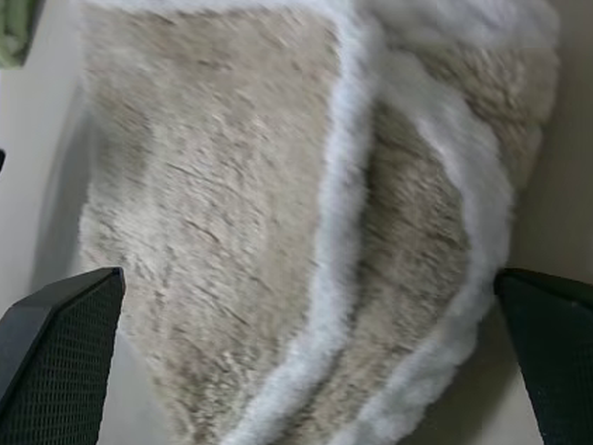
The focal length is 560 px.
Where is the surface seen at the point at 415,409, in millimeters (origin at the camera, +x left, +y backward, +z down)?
(-20, -96, 32)

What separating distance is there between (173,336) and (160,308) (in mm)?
12

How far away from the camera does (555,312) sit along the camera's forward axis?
0.08 meters

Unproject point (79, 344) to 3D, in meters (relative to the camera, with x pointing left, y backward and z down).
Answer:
(0.031, -0.077, 0.018)

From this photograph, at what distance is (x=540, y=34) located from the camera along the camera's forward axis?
3.59 inches

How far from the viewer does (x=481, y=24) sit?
0.09 metres

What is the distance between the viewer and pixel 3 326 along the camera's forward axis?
0.224 ft

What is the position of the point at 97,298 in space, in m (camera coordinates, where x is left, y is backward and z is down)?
(0.032, -0.086, 0.012)

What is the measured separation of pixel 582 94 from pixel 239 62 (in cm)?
6.6

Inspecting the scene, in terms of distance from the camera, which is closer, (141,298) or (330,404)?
(330,404)

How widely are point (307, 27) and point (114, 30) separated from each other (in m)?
0.07

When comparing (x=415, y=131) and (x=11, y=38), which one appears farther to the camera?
(x=11, y=38)

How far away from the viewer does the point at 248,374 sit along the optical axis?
0.369 ft

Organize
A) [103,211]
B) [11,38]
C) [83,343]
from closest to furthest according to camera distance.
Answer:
[83,343] → [103,211] → [11,38]

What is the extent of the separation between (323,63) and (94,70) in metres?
0.10

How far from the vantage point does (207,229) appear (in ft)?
0.44

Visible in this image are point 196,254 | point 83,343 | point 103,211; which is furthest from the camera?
point 103,211

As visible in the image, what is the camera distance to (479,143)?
0.288ft

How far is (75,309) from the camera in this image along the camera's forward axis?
76 mm

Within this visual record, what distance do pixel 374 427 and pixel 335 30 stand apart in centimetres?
6.8

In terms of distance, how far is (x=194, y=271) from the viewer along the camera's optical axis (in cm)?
13.5
